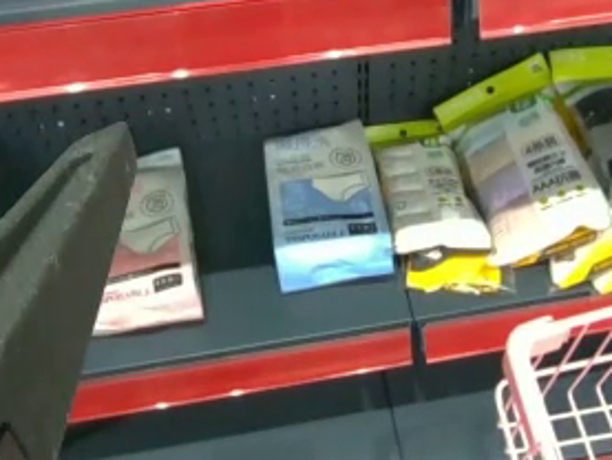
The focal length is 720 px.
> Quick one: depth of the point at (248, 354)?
Roughly 716 millimetres from the viewpoint.
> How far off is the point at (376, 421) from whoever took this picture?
I'd estimate 1070 millimetres.
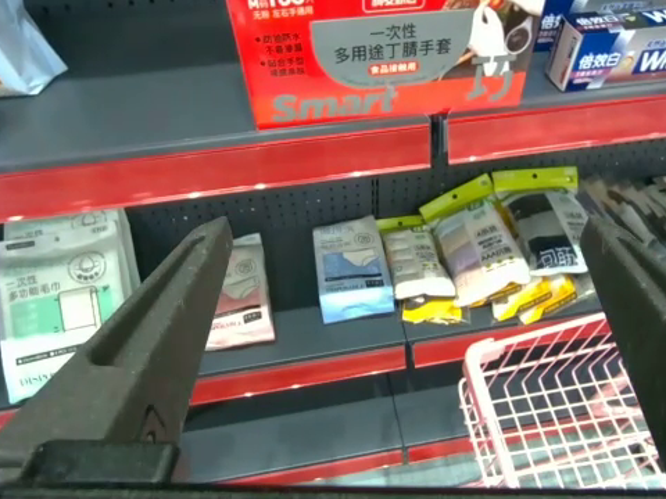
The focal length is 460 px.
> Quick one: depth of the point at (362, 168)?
Roughly 396 millimetres from the viewpoint.
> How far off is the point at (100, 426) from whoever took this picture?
I'd estimate 70 millimetres.
